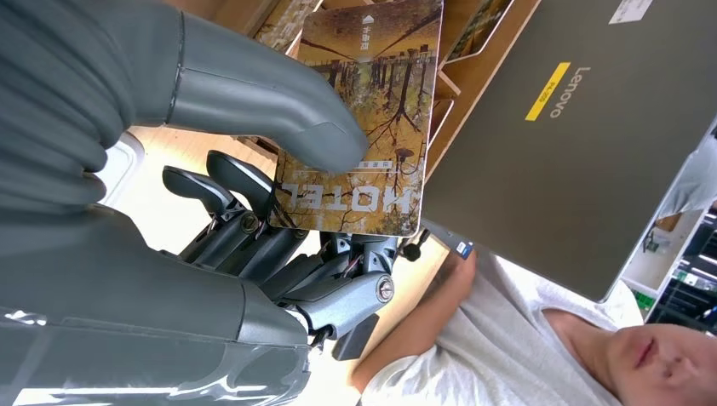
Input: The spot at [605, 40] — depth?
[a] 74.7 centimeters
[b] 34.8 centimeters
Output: b
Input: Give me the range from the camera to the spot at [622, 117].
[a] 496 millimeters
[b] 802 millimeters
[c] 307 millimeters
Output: c
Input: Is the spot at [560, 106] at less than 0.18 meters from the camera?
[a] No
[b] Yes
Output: a
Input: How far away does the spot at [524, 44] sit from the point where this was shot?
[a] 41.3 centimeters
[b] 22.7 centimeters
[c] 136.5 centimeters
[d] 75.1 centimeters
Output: a
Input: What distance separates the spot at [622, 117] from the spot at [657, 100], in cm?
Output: 2.5 centimeters
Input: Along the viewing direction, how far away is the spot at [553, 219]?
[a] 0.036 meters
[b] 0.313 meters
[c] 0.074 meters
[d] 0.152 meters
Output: b
